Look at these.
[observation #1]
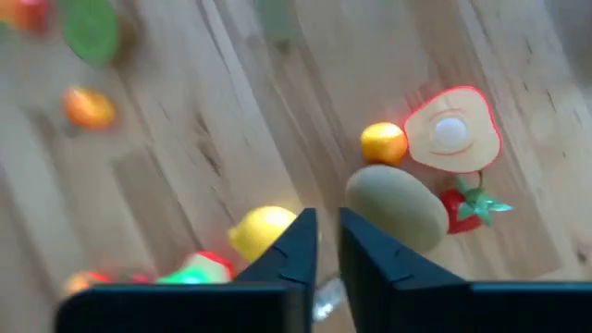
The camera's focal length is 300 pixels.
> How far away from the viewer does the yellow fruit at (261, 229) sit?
0.202 m
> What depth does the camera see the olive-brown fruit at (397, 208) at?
0.182 m
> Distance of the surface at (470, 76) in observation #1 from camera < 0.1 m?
Nope
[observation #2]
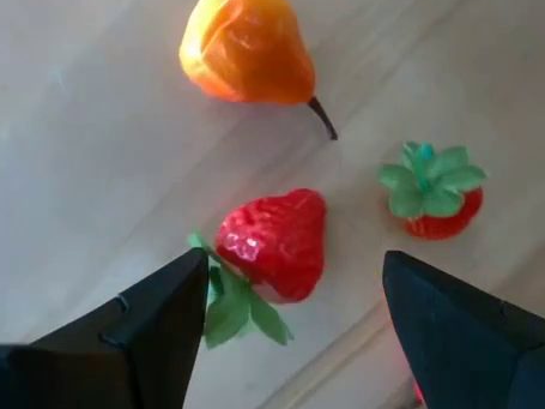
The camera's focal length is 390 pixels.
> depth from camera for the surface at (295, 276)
0.104 m
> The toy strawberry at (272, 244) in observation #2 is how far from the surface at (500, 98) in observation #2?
0.086 m
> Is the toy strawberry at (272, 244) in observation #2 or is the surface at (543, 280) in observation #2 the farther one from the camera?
The surface at (543, 280) in observation #2
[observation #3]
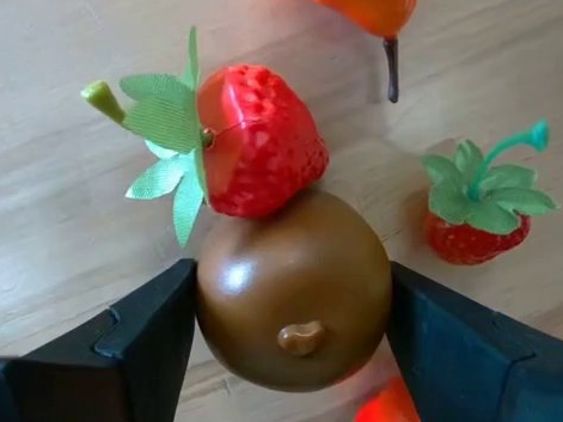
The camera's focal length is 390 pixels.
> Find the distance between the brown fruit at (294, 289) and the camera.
0.080 m
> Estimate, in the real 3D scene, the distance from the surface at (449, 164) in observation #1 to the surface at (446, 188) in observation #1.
0.033 m
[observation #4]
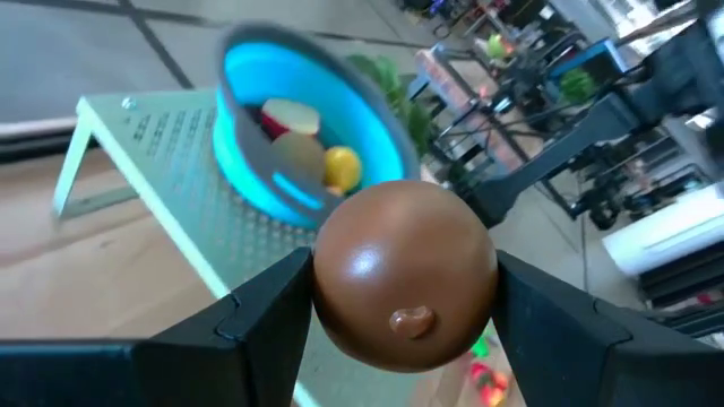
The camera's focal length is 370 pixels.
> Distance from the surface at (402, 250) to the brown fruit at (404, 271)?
0.005 m
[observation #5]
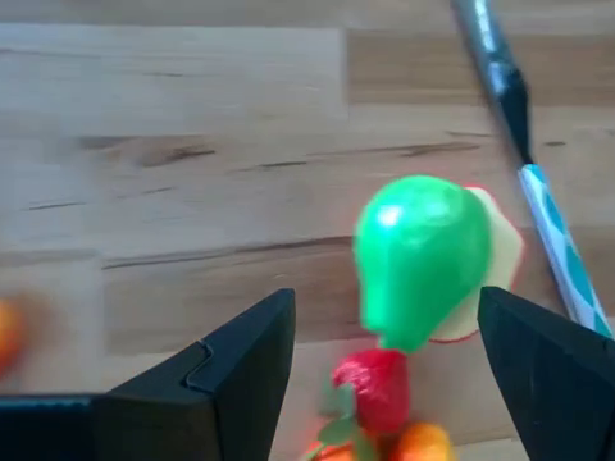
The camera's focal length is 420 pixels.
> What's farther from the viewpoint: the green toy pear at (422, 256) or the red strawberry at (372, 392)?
The red strawberry
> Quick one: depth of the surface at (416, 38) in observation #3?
0.096 m
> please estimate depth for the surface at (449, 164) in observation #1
0.199 m
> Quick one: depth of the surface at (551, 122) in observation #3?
0.106 m
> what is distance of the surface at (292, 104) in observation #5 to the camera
0.171 m
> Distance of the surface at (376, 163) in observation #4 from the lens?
0.372 m
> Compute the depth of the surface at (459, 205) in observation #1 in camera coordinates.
0.200 m
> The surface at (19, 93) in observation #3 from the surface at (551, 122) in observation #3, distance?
0.134 m
